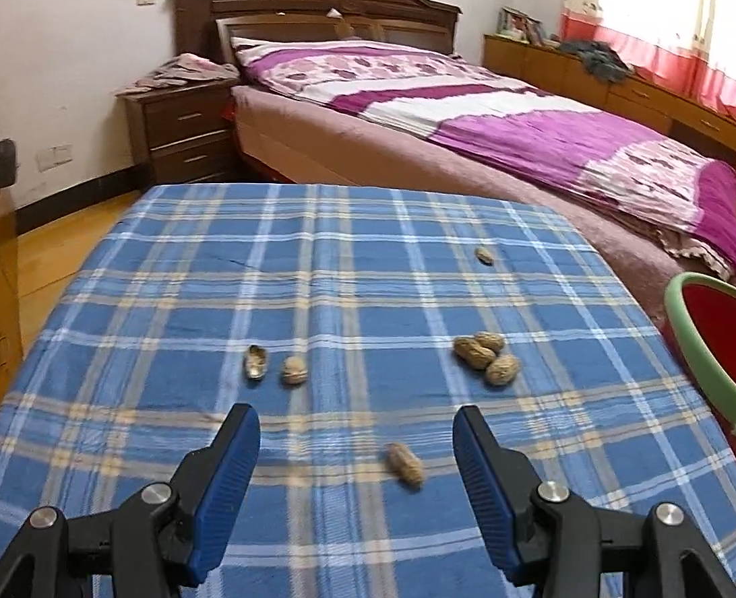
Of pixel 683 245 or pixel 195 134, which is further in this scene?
pixel 195 134

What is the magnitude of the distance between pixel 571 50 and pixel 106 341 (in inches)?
138.40

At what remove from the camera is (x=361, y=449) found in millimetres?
230

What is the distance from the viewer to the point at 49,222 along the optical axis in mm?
1507

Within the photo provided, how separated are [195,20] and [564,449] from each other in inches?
83.37

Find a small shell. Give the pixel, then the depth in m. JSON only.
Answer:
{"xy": [484, 256], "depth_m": 0.404}

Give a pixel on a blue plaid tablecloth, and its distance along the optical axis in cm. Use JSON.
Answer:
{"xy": [299, 568], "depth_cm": 17.0}

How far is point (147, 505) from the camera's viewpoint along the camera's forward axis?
0.067m

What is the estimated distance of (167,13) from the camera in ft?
4.646

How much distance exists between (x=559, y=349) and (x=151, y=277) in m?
0.359

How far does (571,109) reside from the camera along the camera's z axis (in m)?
1.718

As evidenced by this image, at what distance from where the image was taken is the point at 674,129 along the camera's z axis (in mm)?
2177

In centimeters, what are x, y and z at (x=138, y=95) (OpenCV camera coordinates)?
(-92.5, -83.2, 134.5)

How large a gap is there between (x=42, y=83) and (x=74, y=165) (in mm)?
438

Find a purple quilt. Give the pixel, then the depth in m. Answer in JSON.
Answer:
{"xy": [501, 130], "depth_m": 1.003}

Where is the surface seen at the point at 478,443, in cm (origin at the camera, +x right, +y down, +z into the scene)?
(2.8, 3.6, 9.7)

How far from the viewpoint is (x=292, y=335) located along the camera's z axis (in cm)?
30.0

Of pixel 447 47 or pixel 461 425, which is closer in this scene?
pixel 461 425

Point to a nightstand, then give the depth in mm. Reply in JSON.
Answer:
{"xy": [185, 130], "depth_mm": 1503}

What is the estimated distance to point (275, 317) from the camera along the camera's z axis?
31.4 centimetres

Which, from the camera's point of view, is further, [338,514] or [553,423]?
[553,423]
